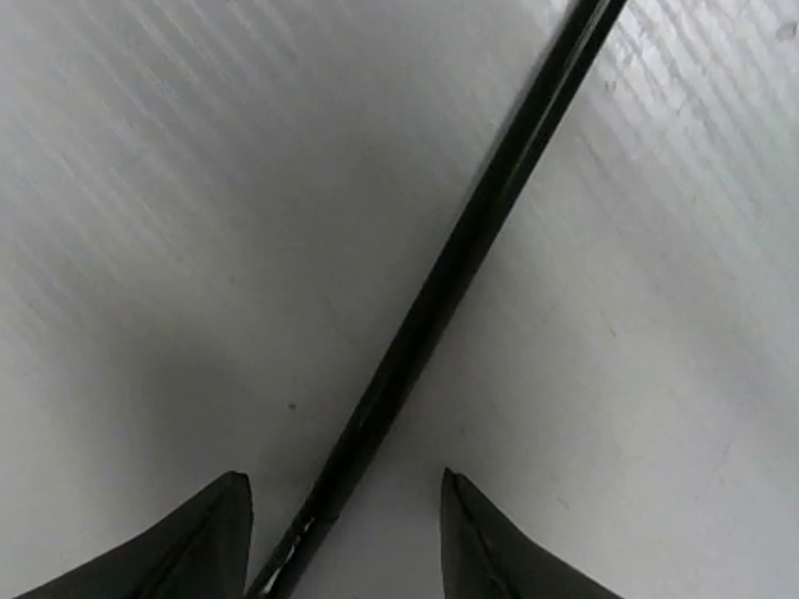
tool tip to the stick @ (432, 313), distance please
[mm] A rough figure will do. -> Distance from the fingertips to the stick @ (432, 313): 42 millimetres.
